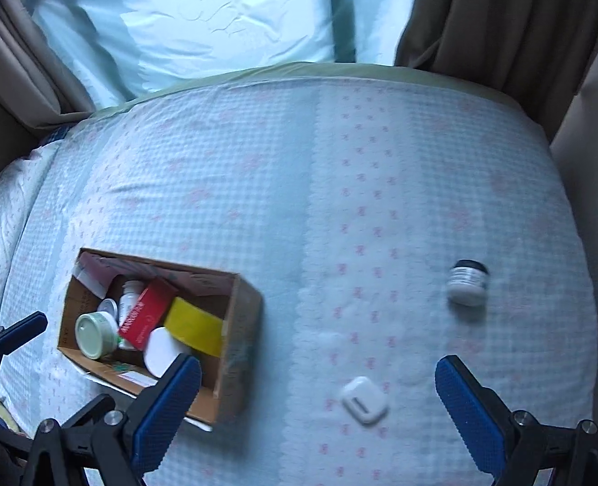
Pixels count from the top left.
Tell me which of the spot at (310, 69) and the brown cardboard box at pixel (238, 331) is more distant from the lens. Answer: The spot at (310, 69).
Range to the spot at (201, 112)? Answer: 0.578 m.
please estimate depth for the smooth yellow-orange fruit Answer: Not in view.
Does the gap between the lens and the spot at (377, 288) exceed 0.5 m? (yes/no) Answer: No.
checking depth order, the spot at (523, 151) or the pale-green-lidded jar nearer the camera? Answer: The pale-green-lidded jar.
